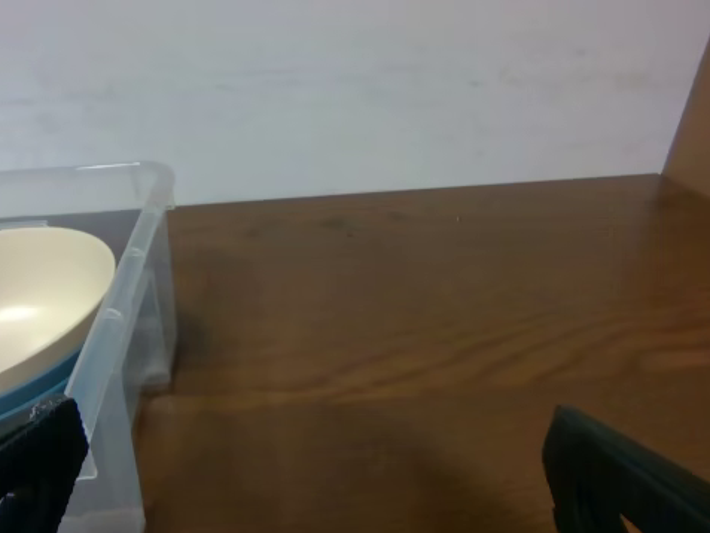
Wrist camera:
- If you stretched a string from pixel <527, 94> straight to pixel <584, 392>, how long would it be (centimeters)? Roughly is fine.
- ~40 cm
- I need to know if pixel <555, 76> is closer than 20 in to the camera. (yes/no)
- no
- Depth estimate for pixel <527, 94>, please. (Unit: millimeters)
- ~606 mm
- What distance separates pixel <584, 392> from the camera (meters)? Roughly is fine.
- ~0.34 m
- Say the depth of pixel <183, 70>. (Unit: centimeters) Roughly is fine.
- ~50 cm
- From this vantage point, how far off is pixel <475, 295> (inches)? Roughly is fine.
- ~17 in
